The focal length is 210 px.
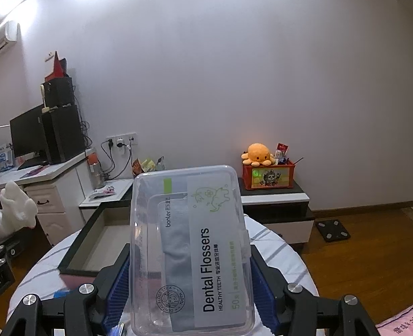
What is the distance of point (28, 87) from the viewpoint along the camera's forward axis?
38.30 inches

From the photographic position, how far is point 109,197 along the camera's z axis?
99.6cm

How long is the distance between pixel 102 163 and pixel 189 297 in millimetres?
1286

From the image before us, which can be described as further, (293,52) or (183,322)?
(293,52)

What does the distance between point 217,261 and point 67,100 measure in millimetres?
1244

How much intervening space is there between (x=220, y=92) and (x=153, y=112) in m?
0.39

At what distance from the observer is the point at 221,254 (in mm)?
90

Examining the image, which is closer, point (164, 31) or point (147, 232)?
point (147, 232)

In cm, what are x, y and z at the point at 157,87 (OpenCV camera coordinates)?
(-26.1, -45.2, 105.9)

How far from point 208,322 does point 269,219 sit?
3.152 feet

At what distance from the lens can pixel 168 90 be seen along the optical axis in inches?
42.11

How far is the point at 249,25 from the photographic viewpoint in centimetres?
95.2

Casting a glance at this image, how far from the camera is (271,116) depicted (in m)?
1.12

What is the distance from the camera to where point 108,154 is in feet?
3.85

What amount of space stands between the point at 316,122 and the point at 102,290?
132.0 centimetres

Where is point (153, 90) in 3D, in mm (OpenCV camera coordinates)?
(-283, -438, 1065)

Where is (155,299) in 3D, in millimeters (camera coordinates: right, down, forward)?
(-23, 60, 79)

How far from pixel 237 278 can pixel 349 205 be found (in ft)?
5.40

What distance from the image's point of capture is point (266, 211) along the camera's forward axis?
0.97 meters

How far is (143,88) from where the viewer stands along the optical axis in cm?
105.7

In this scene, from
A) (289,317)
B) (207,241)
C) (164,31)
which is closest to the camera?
(289,317)

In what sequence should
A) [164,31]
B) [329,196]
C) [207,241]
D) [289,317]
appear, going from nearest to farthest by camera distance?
1. [289,317]
2. [207,241]
3. [164,31]
4. [329,196]

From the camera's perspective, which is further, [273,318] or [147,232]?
[147,232]
